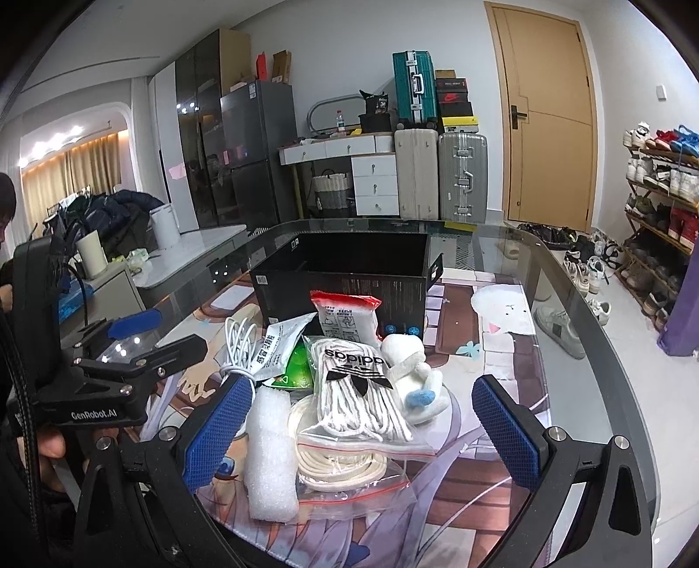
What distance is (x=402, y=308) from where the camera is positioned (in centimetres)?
23.2

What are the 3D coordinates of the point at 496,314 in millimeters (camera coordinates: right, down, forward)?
(154, 14, 283)

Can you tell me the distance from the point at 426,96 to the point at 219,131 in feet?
6.422

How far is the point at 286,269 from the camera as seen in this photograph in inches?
12.78

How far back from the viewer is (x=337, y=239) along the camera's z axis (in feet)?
1.103

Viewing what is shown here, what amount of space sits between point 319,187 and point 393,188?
2.182 ft

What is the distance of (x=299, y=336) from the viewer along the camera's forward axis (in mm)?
231

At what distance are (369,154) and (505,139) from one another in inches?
46.40

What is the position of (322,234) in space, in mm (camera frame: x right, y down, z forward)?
(-53, -88, 339)

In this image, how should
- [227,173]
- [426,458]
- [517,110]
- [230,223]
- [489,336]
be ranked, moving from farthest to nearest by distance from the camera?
[230,223], [227,173], [517,110], [489,336], [426,458]

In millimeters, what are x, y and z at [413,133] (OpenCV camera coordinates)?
(348, -1165, 1566)

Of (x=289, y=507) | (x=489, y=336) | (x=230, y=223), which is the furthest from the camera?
(x=230, y=223)

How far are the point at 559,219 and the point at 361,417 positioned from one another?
2644 mm

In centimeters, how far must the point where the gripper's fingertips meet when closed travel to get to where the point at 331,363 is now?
5.7

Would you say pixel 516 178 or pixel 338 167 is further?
pixel 338 167

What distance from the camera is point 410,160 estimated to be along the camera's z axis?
5.547 ft

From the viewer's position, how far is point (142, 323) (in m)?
0.189

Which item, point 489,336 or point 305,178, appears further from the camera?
point 305,178

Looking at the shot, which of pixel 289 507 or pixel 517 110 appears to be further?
pixel 517 110

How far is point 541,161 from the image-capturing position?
1680 millimetres

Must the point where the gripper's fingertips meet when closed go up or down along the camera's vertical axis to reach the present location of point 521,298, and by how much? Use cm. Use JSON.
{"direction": "up", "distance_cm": 4.2}

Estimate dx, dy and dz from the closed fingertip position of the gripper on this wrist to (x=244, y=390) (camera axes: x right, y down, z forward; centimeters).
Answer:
(-4.9, -0.1, -3.3)

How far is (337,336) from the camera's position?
0.236 m

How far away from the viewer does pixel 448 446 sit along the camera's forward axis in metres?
0.161

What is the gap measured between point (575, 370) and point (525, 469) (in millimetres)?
235

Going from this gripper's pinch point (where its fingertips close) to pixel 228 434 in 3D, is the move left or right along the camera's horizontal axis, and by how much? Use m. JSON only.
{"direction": "left", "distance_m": 0.049}

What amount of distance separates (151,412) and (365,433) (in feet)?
0.719
